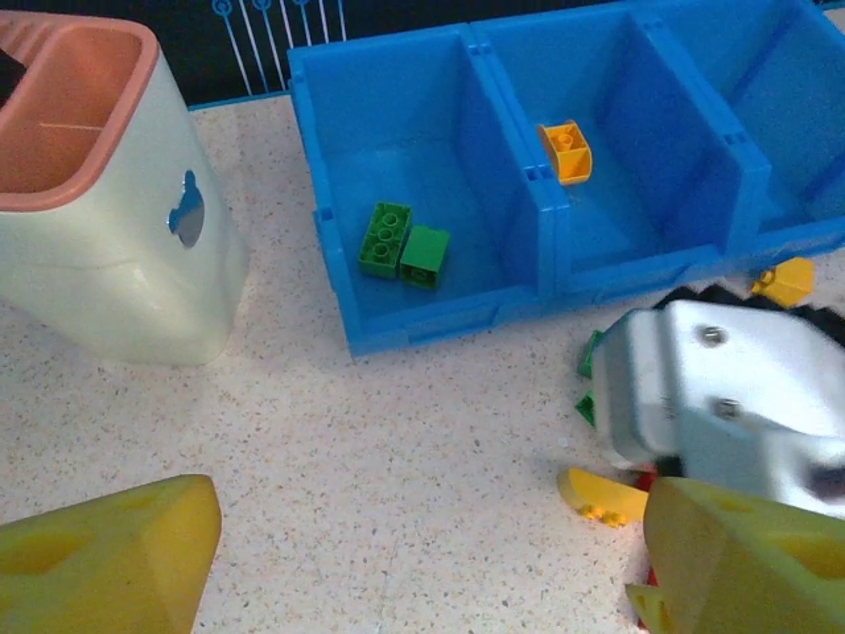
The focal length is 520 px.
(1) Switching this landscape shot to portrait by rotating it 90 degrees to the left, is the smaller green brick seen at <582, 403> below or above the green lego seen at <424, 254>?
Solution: Above.
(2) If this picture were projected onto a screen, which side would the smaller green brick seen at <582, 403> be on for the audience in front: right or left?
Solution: Right.
